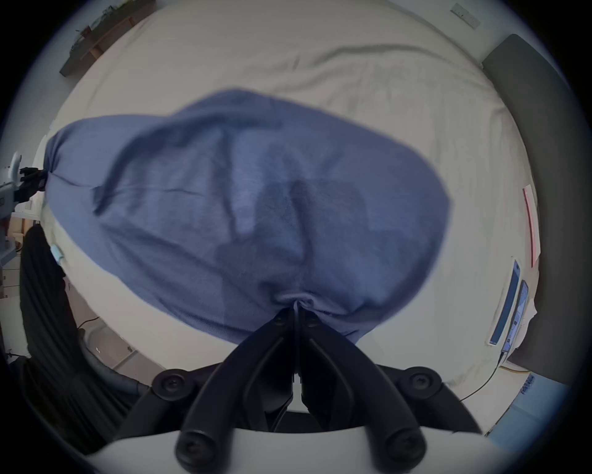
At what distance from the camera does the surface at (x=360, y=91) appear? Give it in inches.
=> 5.0 inches
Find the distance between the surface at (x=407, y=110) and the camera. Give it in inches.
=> 5.1 inches
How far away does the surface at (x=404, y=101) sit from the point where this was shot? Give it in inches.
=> 5.1 inches
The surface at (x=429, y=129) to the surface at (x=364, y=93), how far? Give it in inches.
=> 3.2 inches
